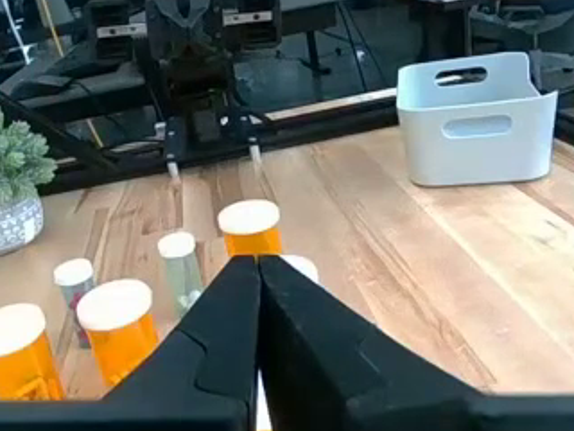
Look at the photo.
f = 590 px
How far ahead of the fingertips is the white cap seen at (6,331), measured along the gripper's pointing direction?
0.20 metres
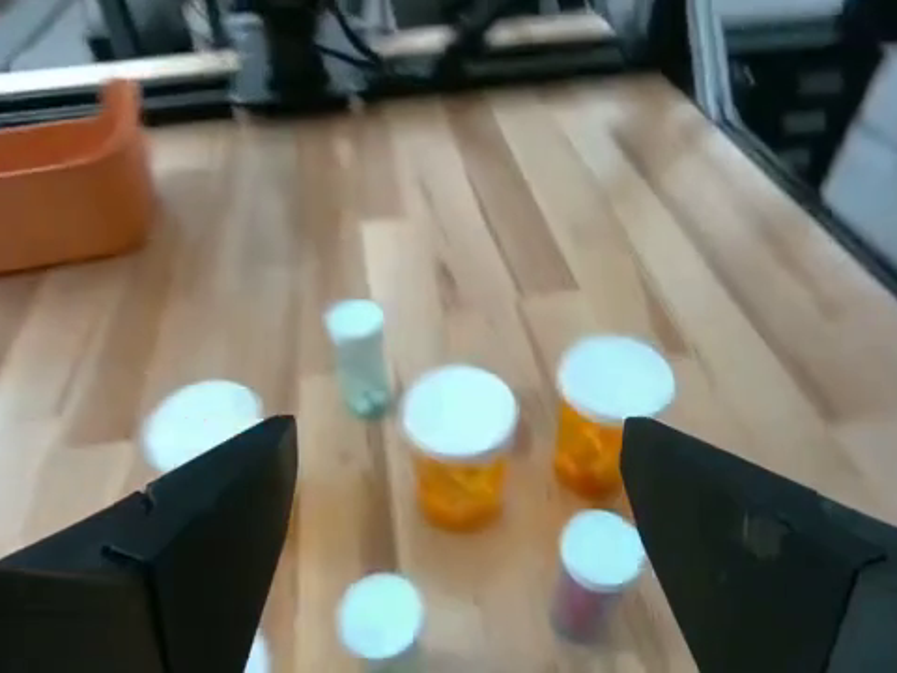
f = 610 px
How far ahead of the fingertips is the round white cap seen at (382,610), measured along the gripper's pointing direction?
0.05 metres
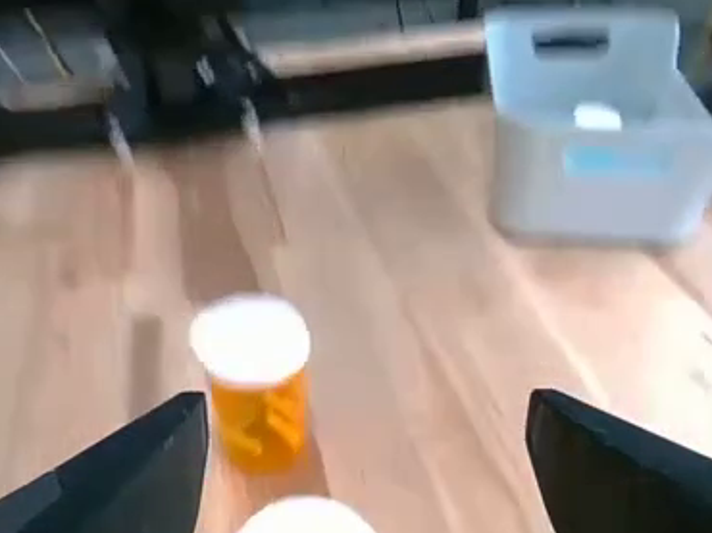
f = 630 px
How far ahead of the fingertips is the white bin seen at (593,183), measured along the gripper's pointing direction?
0.27 metres
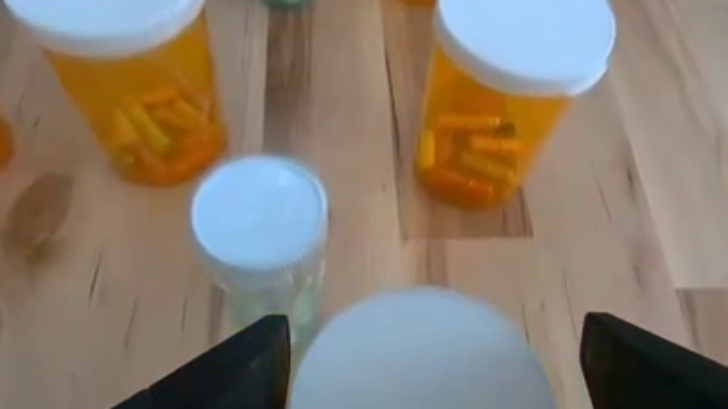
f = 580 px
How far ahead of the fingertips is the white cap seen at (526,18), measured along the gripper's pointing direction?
0.06 metres
